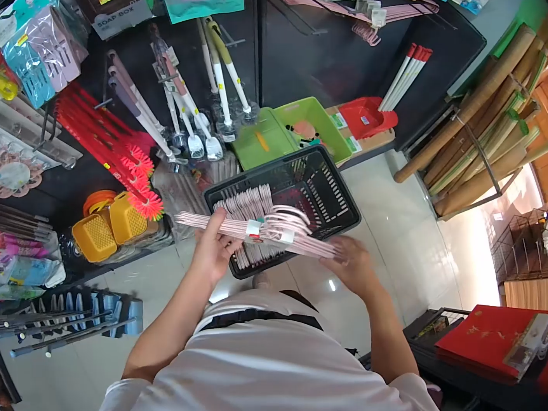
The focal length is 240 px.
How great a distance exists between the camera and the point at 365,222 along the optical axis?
5.490ft

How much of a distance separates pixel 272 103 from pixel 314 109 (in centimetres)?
27.4

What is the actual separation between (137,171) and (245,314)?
0.685m

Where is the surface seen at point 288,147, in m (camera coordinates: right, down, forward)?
(0.076, -0.292, 1.185)

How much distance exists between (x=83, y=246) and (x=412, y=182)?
2265 mm

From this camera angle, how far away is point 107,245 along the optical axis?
1.050 meters

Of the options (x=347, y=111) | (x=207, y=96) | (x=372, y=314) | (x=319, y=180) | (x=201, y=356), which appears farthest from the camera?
(x=347, y=111)

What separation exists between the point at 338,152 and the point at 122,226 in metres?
1.244

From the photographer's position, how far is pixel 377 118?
1.464m

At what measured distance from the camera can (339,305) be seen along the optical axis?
1.267 metres

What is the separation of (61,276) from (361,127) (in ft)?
7.085

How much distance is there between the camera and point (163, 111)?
79.9 centimetres

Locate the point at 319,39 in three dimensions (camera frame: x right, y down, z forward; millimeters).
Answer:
(224, -728, 863)

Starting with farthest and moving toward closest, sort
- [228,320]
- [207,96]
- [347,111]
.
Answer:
1. [347,111]
2. [207,96]
3. [228,320]

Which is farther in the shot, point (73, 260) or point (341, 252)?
point (73, 260)

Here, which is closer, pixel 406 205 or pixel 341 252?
pixel 341 252

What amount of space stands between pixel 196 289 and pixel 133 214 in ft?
2.982

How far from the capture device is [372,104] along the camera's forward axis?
1.421 meters

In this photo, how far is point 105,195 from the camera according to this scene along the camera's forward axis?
112.4 centimetres

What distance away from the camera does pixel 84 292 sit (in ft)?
3.680

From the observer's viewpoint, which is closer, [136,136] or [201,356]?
[201,356]

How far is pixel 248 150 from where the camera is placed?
1.124 m

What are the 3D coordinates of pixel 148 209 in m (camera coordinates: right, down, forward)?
(-0.414, 0.011, 0.721)
